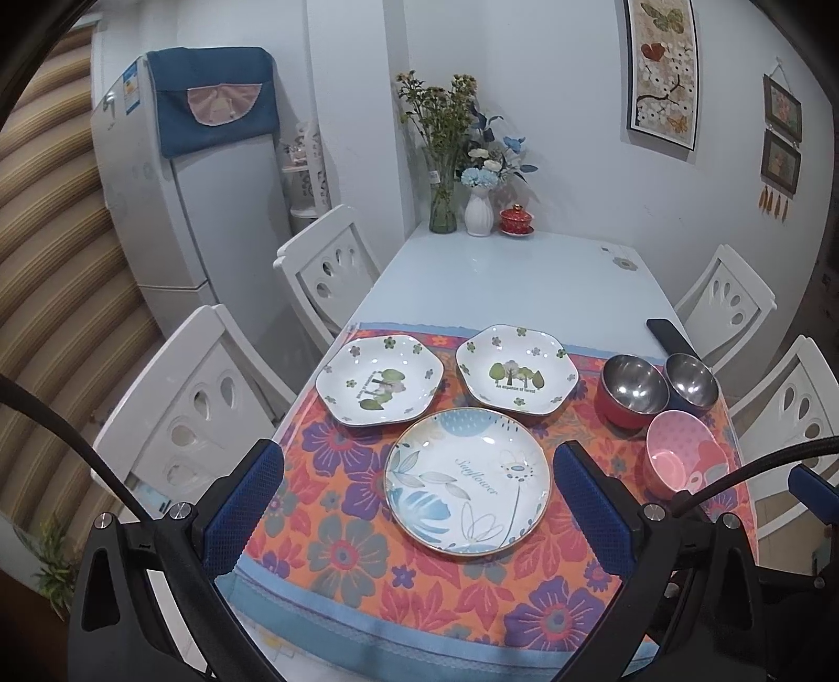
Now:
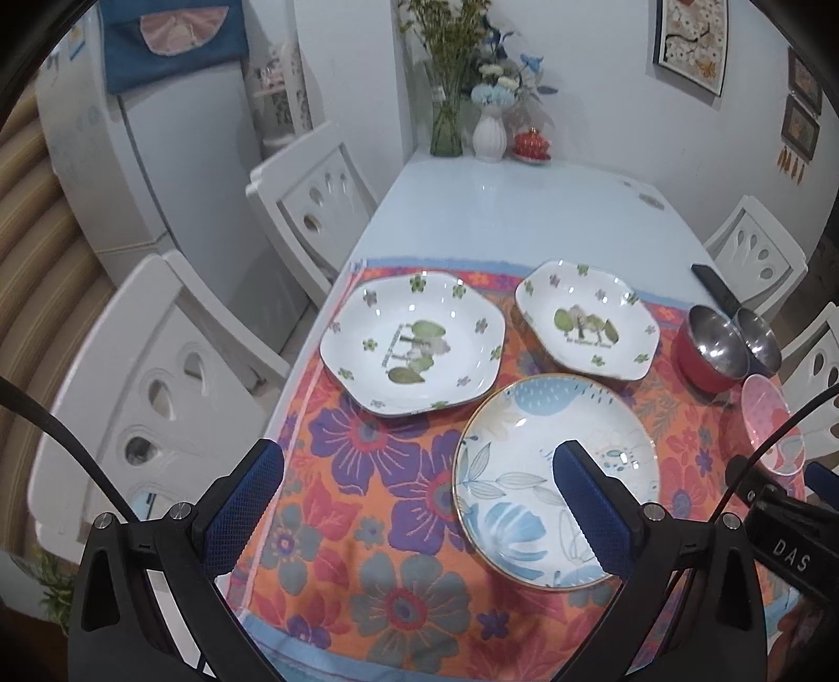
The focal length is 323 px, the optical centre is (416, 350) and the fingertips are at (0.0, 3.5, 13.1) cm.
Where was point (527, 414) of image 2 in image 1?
[450, 434]
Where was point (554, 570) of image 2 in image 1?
[450, 542]
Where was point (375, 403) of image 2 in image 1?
[345, 418]
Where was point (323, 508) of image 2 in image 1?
[303, 482]
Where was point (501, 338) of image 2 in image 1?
[438, 382]
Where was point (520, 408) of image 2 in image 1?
[444, 429]
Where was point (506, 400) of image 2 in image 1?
[434, 423]
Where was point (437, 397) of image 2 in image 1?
[388, 418]
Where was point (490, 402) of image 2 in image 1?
[421, 422]
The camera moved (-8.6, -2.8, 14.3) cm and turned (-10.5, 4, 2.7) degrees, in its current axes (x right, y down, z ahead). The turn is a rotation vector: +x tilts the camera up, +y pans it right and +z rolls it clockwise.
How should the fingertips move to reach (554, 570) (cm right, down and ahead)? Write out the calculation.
In image 1: (450, 542)
Lens distortion: too large to triangulate
Depth by eye ≈ 19.7 cm
Right of the camera ≈ 11.1 cm
Down from the camera ≈ 17.6 cm
From the fingertips = (right, down, depth) − fingertips = (11.1, 17.6, 19.7) − (0.0, 3.5, 13.1) = (11.1, 14.1, 6.6) cm
Between the fingers? no
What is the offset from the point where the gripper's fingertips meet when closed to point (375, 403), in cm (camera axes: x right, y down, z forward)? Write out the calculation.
In image 1: (345, 418)
Lens distortion: small
Corrected for the turn = (345, 418) rotated by (10.5, -4, -2.7) degrees = (325, 362)
Shift in x = 325 − 375 = -50 px
Pixels from centre = 325 − 416 = -91 px
Depth = (focal length × move right − pixels from centre × move ahead) ÷ shift = (323 × (-8.6) − (-91) × 14.3) ÷ (-50) = (-2777.8 − (-1301.3)) ÷ (-50) = -1476.5 ÷ (-50) = 29.5 cm
Right of the camera = (x − centre x) × depth ÷ focal length = (375 − 416) × 29.5 ÷ 323 = -3.7 cm
Down from the camera = (y − centre y) × depth ÷ focal length = (403 − 350) × 29.5 ÷ 323 = 4.8 cm
From the fingertips = (right, down, depth) − fingertips = (-3.7, 4.8, 29.5) − (0.0, 3.5, 13.1) = (-3.7, 1.3, 16.4) cm
Between the fingers? no
